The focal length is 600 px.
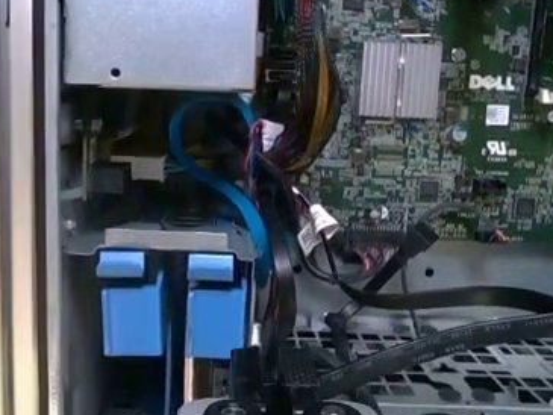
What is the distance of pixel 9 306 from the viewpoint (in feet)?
1.21

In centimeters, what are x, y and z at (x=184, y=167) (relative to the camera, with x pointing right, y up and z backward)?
(-4.2, 1.8, -26.8)

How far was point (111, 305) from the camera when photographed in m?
0.21

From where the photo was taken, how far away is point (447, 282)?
384 mm

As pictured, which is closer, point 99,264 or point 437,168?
point 99,264

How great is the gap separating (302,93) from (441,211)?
0.14 m

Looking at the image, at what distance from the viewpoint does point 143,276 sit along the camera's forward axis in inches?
8.47

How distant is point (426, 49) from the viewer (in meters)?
0.33

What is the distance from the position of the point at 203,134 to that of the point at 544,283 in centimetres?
24.4

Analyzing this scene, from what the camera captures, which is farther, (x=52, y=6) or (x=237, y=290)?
(x=237, y=290)

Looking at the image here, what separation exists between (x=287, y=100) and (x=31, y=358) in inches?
9.21

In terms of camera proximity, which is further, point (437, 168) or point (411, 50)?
point (437, 168)

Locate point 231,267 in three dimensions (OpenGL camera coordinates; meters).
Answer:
(-0.016, -0.021, -0.212)

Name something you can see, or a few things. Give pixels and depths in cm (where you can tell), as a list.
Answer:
- black flat wire (462, 333)
- blue wire (249, 214)
- motherboard (447, 141): 35.1 cm

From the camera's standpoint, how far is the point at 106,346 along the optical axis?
21.6 centimetres

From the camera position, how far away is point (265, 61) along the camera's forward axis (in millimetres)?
328

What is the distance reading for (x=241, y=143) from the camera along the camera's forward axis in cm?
26.8

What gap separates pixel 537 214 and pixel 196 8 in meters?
0.26
